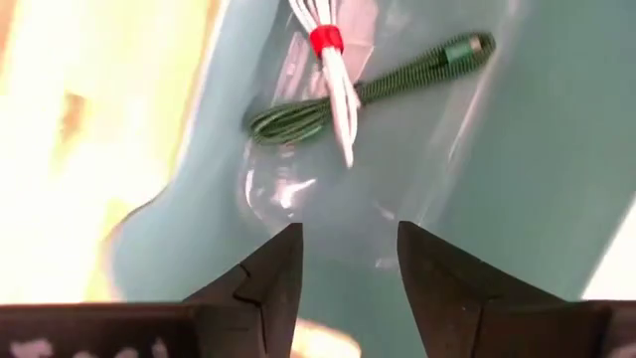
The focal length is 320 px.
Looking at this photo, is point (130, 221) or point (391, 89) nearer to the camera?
point (391, 89)

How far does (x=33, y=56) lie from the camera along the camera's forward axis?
8.86 inches

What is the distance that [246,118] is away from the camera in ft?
0.755

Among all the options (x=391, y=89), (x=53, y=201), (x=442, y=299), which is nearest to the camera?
(x=442, y=299)

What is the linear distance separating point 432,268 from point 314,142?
16.6 centimetres

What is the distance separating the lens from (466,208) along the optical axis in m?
0.239

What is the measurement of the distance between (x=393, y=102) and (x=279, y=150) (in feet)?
0.289

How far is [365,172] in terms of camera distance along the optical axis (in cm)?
23.8

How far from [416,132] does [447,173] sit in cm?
3.8

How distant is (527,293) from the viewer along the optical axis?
0.060 m

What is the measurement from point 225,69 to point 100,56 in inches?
3.49

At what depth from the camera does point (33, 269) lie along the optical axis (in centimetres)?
25.4

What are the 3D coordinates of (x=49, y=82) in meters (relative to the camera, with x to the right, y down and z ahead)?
(-0.197, -0.070, 0.228)

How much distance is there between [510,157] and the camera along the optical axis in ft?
0.698

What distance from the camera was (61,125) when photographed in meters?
0.234

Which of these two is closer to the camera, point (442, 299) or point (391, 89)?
point (442, 299)

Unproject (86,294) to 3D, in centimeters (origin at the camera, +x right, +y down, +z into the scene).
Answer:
(-19.2, 9.4, 25.8)
